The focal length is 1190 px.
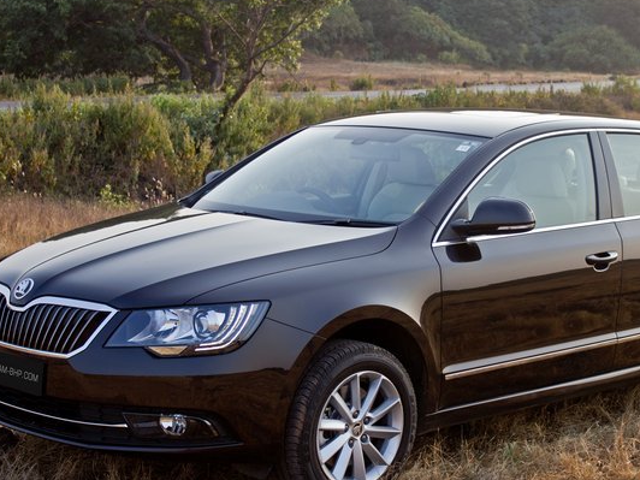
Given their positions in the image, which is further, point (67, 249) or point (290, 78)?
point (290, 78)

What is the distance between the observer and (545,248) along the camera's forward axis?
545 centimetres

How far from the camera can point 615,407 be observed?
21.0 feet

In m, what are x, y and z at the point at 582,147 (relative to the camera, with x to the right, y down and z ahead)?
(1.31, -0.46, 5.90)

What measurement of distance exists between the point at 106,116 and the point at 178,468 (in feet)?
38.9

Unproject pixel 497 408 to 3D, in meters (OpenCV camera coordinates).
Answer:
(0.81, 0.77, 5.38)

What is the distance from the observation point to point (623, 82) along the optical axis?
39174mm

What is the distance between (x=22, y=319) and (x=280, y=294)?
1.03 metres

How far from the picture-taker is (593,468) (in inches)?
201

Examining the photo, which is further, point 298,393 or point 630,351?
point 630,351

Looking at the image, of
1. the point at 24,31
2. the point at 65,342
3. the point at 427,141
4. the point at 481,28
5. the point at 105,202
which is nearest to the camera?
the point at 65,342

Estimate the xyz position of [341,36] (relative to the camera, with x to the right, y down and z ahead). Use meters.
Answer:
(1.20, -11.51, 67.50)

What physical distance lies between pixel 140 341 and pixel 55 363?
35cm

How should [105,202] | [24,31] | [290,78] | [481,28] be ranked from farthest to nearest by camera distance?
[481,28]
[290,78]
[24,31]
[105,202]

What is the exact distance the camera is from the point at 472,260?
517cm

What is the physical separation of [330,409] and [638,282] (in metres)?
1.97

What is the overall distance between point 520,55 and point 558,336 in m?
69.2

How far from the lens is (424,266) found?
4.99 metres

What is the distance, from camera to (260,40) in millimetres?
35795

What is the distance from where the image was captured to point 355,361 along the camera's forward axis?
15.4ft

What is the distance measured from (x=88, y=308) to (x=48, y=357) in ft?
0.78

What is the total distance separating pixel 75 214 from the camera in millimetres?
13007
